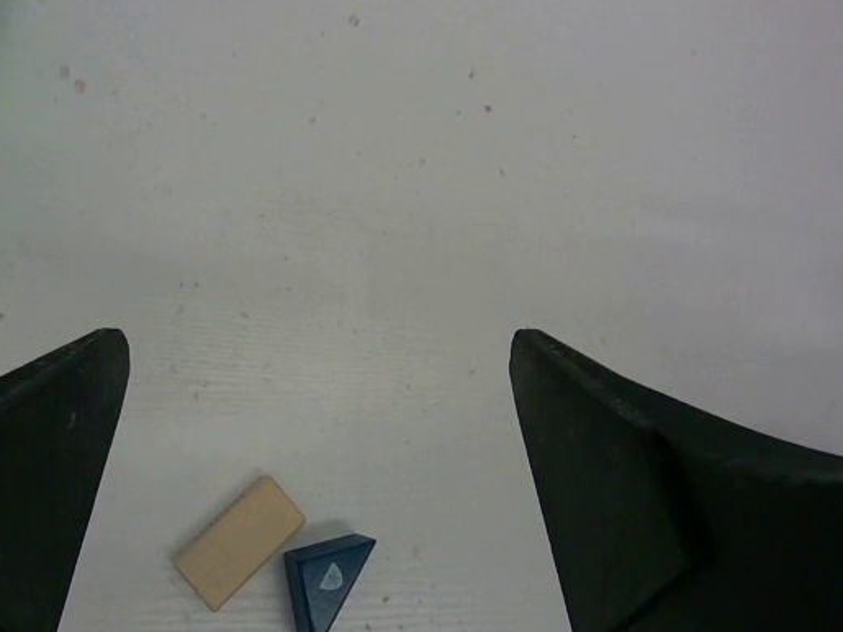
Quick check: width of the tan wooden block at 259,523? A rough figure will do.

My estimate is 3 cm.

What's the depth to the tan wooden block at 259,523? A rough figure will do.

Its depth is about 31 cm.

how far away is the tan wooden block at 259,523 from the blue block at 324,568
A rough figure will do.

About 4 cm, straight-line.

